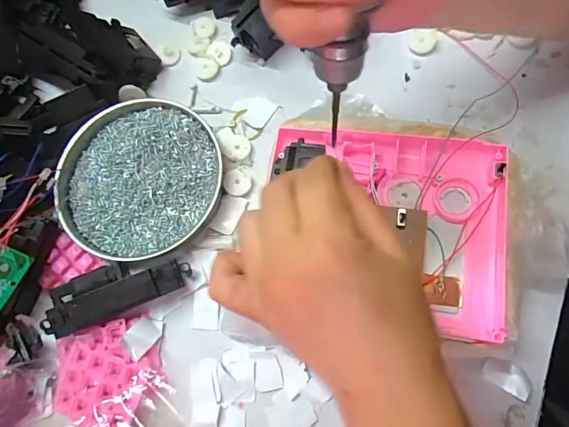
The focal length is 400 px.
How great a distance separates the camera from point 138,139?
34.0 centimetres

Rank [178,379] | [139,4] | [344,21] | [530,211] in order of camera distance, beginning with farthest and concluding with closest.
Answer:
1. [139,4]
2. [178,379]
3. [530,211]
4. [344,21]

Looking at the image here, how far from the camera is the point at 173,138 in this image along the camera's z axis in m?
0.336

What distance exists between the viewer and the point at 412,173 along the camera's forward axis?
289mm

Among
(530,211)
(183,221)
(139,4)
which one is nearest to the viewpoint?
(530,211)

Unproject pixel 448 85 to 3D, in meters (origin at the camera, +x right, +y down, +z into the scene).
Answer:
(0.141, -0.110, 0.343)

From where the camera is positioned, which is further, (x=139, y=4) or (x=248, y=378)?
(x=139, y=4)

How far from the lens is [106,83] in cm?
34.0

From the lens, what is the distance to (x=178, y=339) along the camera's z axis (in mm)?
304

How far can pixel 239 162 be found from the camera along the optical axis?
33.7 cm

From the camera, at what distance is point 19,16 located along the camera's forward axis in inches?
14.55

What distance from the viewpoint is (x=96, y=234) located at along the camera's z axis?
0.324 meters

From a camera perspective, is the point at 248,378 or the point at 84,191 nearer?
the point at 248,378

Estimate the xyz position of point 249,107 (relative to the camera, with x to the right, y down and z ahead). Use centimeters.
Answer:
(-3.1, -9.4, 35.3)

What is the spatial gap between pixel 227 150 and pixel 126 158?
87mm

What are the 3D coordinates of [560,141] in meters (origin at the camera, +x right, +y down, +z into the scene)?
(0.221, -0.058, 0.319)

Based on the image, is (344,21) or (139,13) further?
(139,13)

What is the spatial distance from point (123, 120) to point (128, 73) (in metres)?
0.042

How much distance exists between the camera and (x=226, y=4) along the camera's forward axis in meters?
0.378

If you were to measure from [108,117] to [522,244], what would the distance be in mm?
334

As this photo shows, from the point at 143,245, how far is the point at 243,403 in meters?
0.142

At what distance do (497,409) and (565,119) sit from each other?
0.757ft

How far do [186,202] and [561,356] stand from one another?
1.024 ft
